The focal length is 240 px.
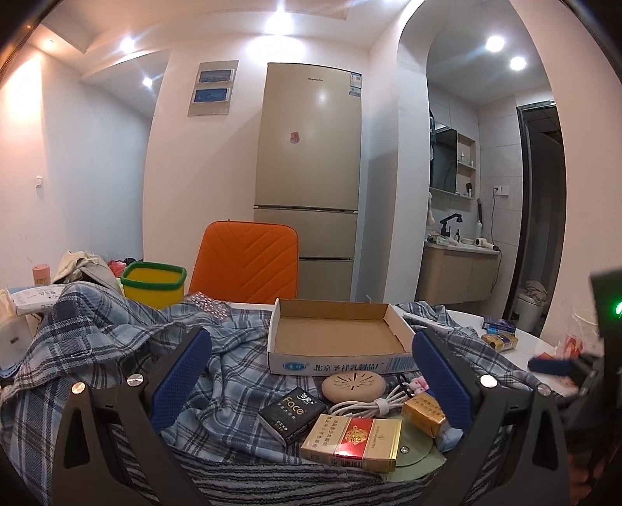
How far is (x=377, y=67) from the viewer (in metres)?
1.360

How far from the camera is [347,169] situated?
1.151m

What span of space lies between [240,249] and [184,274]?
0.319 metres

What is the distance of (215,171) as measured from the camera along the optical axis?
1.518 metres

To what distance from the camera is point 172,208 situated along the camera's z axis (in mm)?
1524

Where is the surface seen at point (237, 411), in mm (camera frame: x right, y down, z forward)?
(-87, 181, 235)

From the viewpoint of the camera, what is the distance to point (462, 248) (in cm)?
141.9

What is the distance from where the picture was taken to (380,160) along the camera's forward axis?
1473 millimetres

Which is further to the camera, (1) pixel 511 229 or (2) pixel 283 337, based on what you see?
(1) pixel 511 229

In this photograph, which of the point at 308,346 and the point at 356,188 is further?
the point at 356,188

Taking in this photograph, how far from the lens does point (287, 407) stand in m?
0.227

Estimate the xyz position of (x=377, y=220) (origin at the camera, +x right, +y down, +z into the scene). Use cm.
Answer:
(45.4, -26.4, 154.7)

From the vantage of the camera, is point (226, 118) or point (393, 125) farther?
point (226, 118)

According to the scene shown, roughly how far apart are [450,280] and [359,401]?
1538mm

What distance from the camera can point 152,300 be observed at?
37.5 centimetres

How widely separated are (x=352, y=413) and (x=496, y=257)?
6.423 feet

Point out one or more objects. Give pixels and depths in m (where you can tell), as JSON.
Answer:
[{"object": "grey striped cloth", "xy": [252, 475]}, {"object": "round beige case", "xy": [352, 385], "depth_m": 0.272}, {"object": "black Face pack", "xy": [291, 412], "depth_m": 0.220}, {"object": "white cable", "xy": [373, 406]}, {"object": "empty cardboard box", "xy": [338, 334], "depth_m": 0.438}, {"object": "red-gold cigarette pack", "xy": [353, 438], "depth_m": 0.178}]

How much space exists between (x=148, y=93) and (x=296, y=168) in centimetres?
262.3
